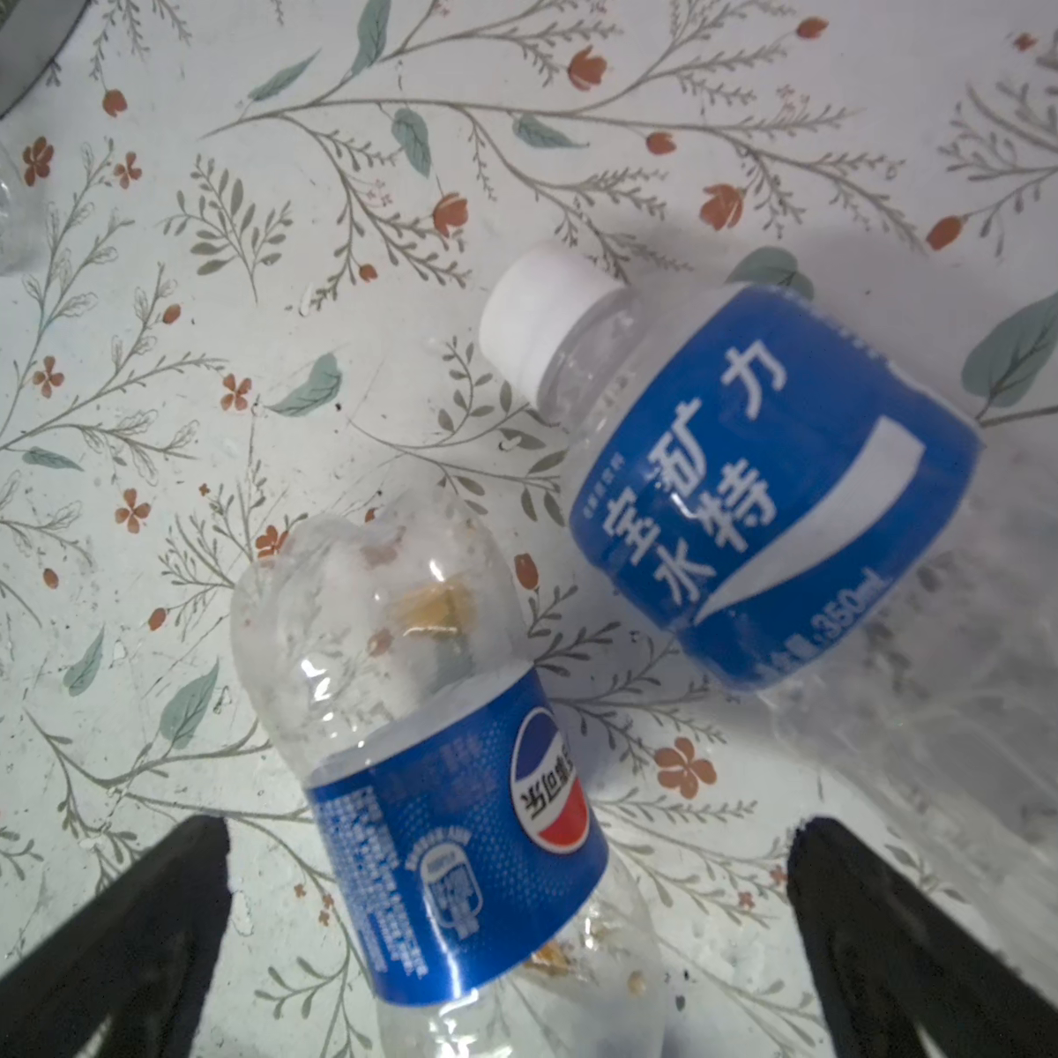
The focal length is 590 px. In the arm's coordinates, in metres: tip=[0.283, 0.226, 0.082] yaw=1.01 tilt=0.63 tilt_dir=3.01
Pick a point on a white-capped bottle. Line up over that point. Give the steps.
White-capped bottle: at (756, 478)
Spot straight below the gripper: (554, 799)
Offset right in the image: about 0.038 m
Offset up in the image: about 0.056 m
Image right, in the arm's axes = (cos(yaw), sin(yaw)) = (cos(1.01), sin(1.01)) = (0.532, 0.847)
Image up, in the arm's axes = (-sin(yaw), cos(yaw)) = (-0.847, 0.532)
Move = offset right * image right + offset up * image up = 0.038 * (0.532, 0.847) + 0.056 * (-0.847, 0.532) = (-0.027, 0.062) m
New position = tip + move = (0.283, 0.226) + (-0.027, 0.062) = (0.256, 0.288) m
Distance to move = sqrt((-0.027)^2 + 0.062^2) = 0.068 m
Lined up already (within 0.02 m)? 0.068 >= 0.02, so no
